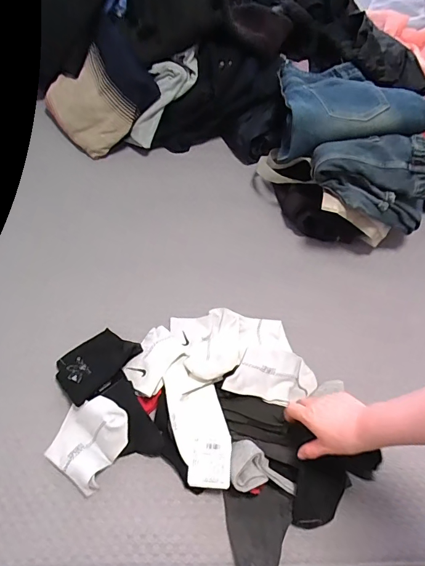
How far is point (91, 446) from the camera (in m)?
0.59
